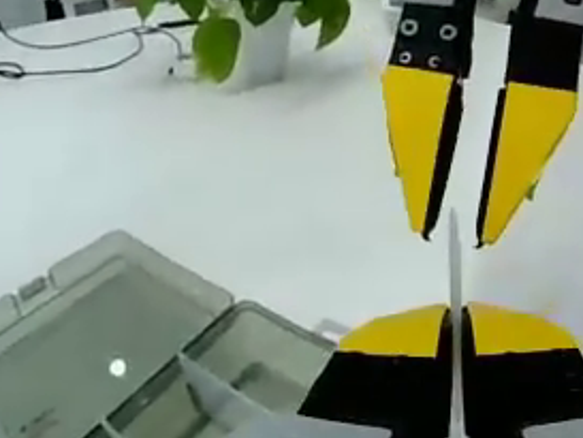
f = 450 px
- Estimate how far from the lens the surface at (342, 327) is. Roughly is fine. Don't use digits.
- Twenty-four centimetres.
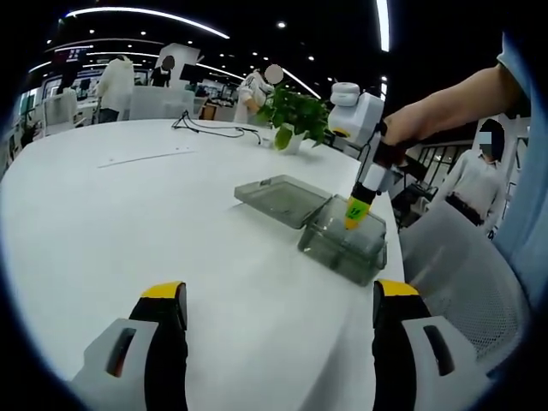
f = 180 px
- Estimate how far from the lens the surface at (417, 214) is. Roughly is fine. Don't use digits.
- Two hundred three centimetres.
